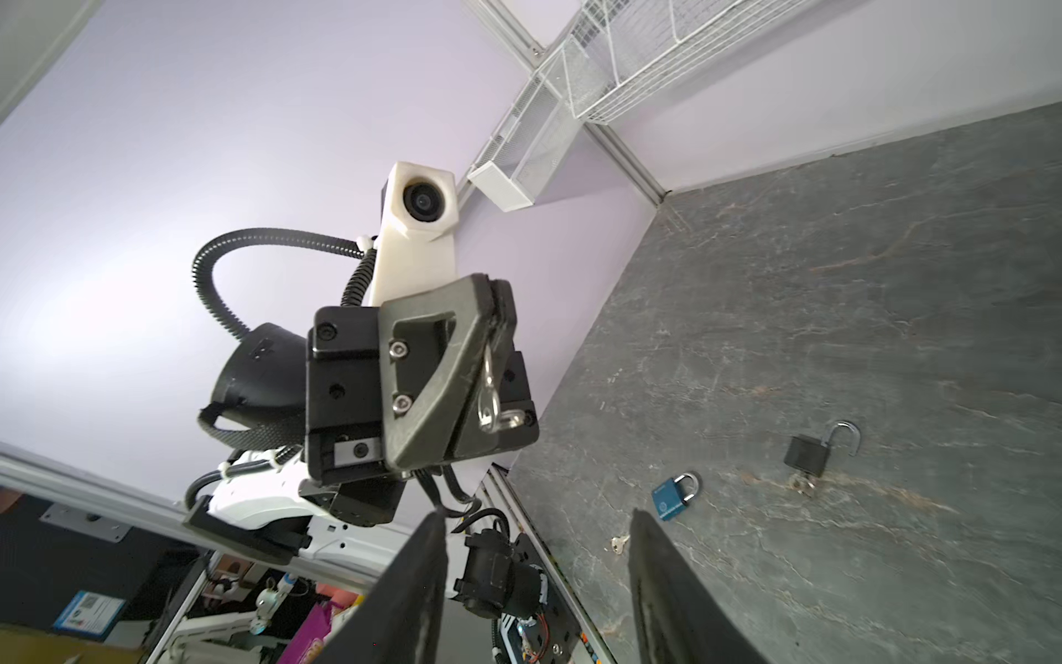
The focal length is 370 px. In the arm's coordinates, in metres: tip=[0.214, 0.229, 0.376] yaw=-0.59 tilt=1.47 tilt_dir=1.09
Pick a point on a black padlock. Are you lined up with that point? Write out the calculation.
Black padlock: pixel (805, 454)
Going straight down, the gripper lands: below the image
Gap right in the image ≈ 0.013 m
Gap up in the image ≈ 0.185 m
Image right, in the arm's axes = (cos(yaw), sin(yaw)) = (cos(-0.59), sin(-0.59)) = (0.831, -0.556)
Image up, in the arm's axes = (-sin(yaw), cos(yaw)) = (0.556, 0.831)
Move = gap right × image right + gap up × image up = 0.013 × (0.831, -0.556) + 0.185 × (0.556, 0.831) = (0.114, 0.147) m
New position = tip + move = (0.214, 0.229) + (0.114, 0.147) = (0.328, 0.376) m
Distance to move = √(0.114² + 0.147²) = 0.186 m
Lined up (within 0.02 m)? 0.186 ≥ 0.02, so no
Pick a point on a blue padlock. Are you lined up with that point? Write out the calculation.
Blue padlock: pixel (672, 496)
Going straight down, the gripper lands: below the image
Gap right in the image ≈ -0.139 m
Gap up in the image ≈ 0.209 m
Image right, in the arm's axes = (cos(yaw), sin(yaw)) = (cos(-0.59), sin(-0.59)) = (0.831, -0.556)
Image up, in the arm's axes = (-sin(yaw), cos(yaw)) = (0.556, 0.831)
Move = gap right × image right + gap up × image up = -0.139 × (0.831, -0.556) + 0.209 × (0.556, 0.831) = (0.001, 0.251) m
New position = tip + move = (0.214, 0.229) + (0.001, 0.251) = (0.215, 0.480) m
Distance to move = √(0.001² + 0.251²) = 0.251 m
Lined up (within 0.02 m)? 0.251 ≥ 0.02, so no
